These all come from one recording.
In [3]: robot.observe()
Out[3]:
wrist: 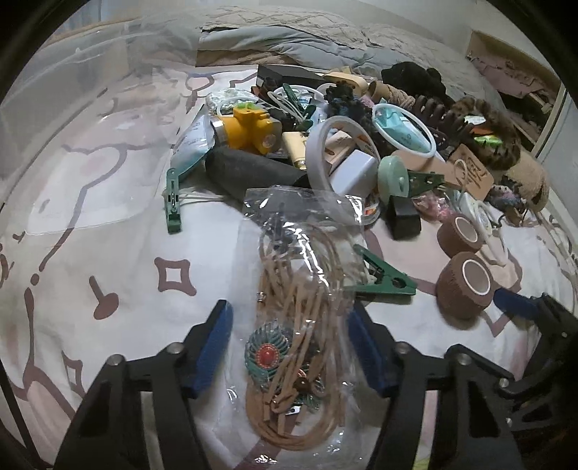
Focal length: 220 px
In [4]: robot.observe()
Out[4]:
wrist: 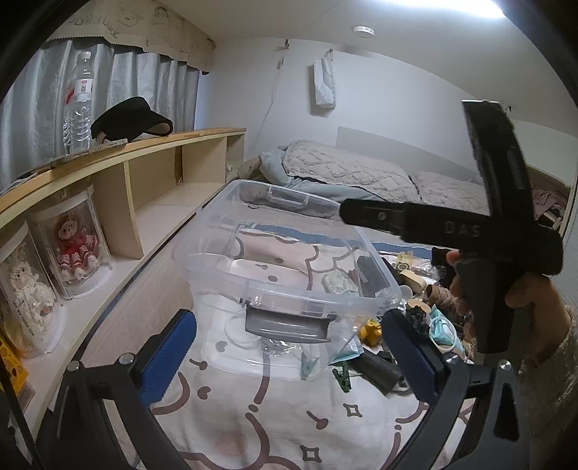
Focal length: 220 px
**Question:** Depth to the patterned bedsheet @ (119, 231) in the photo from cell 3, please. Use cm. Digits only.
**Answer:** 14.5

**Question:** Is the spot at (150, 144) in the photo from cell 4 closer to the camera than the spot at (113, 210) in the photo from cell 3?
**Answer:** No

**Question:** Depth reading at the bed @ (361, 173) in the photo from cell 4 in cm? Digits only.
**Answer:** 94.7

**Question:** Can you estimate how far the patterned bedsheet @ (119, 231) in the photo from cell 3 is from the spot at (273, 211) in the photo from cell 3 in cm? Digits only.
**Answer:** 13.2

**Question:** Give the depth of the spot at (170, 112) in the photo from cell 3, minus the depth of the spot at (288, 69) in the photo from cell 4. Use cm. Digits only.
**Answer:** -71.3

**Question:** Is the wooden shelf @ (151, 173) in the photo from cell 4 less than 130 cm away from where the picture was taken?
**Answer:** Yes

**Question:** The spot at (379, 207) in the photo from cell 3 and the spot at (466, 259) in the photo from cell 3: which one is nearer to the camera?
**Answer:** spot at (466, 259) in the photo from cell 3

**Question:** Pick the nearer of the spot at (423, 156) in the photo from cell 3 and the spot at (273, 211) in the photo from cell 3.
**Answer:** spot at (273, 211) in the photo from cell 3

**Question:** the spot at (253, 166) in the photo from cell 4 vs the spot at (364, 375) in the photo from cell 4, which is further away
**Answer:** spot at (253, 166) in the photo from cell 4

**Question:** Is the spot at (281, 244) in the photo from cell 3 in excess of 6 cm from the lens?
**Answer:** Yes

